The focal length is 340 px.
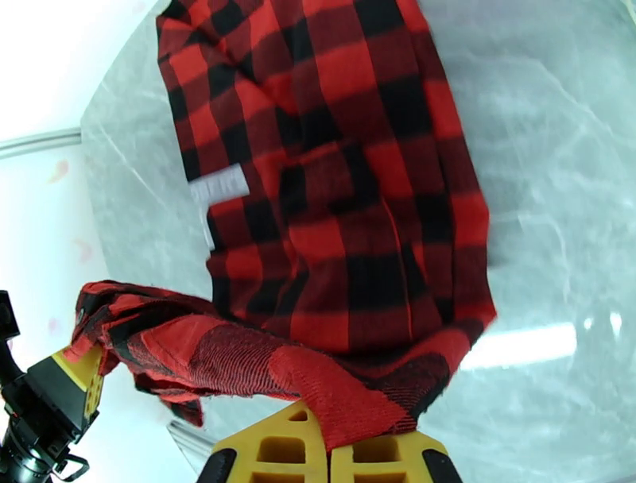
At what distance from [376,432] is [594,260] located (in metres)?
0.199

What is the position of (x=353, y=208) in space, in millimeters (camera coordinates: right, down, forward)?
(17, -22, 218)

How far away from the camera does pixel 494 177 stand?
0.198 metres

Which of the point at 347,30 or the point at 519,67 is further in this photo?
the point at 347,30

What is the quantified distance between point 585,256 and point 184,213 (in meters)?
0.403

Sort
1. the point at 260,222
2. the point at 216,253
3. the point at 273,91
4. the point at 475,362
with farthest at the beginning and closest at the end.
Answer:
the point at 216,253, the point at 260,222, the point at 273,91, the point at 475,362

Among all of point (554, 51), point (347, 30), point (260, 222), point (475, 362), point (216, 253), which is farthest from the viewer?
point (216, 253)

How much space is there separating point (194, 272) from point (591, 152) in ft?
1.379

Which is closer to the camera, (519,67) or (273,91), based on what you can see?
(519,67)

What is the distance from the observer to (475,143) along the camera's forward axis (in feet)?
0.653

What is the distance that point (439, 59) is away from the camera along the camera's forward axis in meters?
0.186

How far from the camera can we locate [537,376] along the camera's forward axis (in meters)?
0.205

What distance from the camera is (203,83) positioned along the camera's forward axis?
0.285m

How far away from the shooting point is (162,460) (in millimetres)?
608

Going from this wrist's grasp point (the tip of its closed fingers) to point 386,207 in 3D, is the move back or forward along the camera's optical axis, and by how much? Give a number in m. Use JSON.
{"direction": "forward", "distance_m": 0.126}

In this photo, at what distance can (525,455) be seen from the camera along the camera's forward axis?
21.9 centimetres

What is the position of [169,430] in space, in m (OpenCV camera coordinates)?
(-0.384, 0.455, 0.646)

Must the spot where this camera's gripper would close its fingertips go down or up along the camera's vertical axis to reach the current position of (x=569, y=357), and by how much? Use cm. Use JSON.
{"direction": "down", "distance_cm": 3.8}

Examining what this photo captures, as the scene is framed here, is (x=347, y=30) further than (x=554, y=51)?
Yes

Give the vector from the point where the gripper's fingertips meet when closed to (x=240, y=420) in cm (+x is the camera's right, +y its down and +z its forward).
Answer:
(-13.2, 21.5, 34.5)

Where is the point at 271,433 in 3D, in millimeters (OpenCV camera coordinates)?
(-13, 44, 68)

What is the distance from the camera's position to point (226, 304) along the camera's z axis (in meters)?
0.322

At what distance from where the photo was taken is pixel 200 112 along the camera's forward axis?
0.295 m

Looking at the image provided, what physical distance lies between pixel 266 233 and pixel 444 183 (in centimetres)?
15.9

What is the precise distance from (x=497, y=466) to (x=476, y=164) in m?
0.282

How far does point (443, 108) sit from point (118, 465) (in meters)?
0.892

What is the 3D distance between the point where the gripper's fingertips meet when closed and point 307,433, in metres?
0.023
